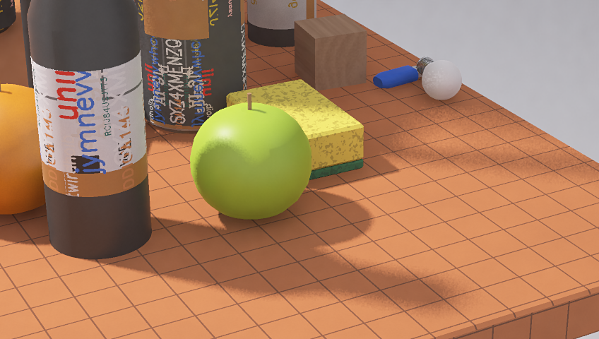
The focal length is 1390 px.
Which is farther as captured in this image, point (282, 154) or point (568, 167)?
point (568, 167)

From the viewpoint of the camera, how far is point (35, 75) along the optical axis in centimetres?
75.9

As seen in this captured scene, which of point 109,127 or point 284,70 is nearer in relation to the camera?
point 109,127

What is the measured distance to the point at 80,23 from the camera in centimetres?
73.2

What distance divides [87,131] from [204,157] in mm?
78

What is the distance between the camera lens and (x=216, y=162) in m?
0.798

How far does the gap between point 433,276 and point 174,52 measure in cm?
25.6

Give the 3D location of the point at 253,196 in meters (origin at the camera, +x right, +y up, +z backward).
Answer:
(-0.027, -0.016, -0.800)

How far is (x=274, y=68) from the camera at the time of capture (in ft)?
3.465

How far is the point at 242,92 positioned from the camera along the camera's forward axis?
0.931 metres

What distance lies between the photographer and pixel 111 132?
29.98 inches

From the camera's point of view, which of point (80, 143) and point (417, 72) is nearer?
point (80, 143)

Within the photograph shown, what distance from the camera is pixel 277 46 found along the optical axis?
1.096 metres

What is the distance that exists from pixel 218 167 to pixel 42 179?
0.345ft

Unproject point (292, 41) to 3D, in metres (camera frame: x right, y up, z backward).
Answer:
(-0.006, 0.101, -1.095)

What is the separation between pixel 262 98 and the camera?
92.2cm

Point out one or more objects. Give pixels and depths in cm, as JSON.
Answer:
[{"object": "cube", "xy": [330, 51], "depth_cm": 100.5}]

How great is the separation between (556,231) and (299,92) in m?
0.210
